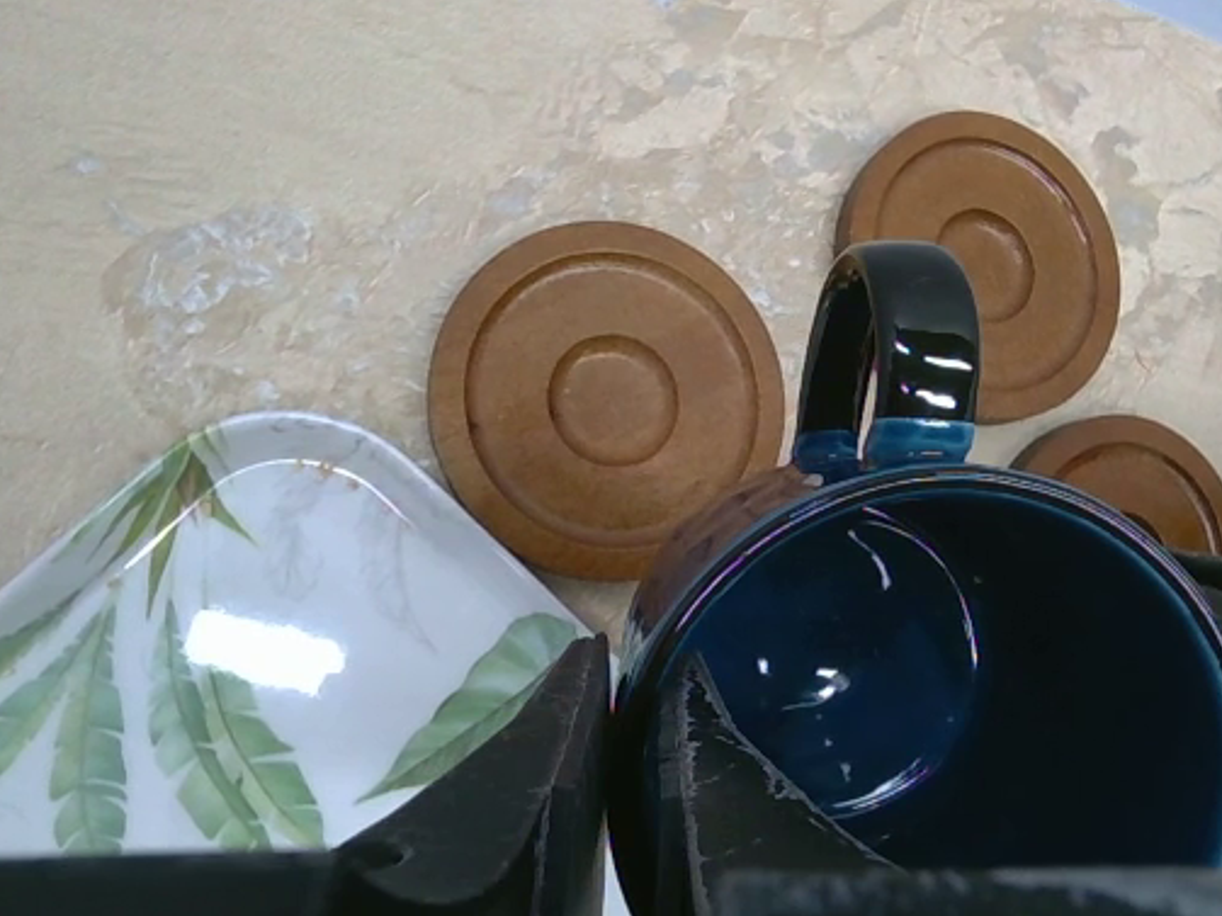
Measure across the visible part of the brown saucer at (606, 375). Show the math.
Real size ≈ 10.9 cm
Edge pixels: (462, 502), (733, 280)
Size in the image = √((733 - 462)² + (502 - 280)²) = 350 px
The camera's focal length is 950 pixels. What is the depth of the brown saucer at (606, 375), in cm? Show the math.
Distance from the camera = focal length × real size / size in the image = 950 × 10.9 / 350 = 29.6 cm
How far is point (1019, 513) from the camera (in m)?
0.135
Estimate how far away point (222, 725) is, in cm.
25.2
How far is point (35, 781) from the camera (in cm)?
23.9
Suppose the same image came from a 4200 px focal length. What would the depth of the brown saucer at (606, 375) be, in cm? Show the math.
Distance from the camera = focal length × real size / size in the image = 4200 × 10.9 / 350 = 130.8 cm
